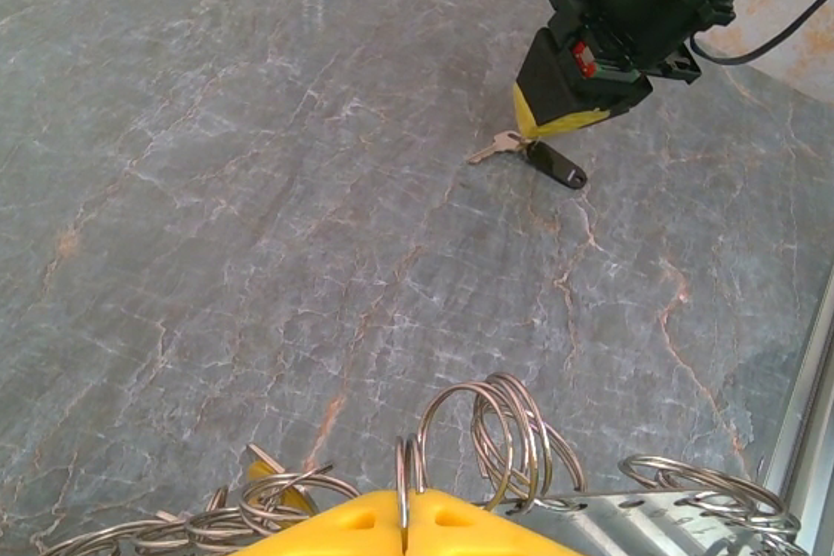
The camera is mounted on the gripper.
The silver key is on the left or the right of the end effector?

right

In the direction the gripper is pointing, how far off is the silver key?

362 mm

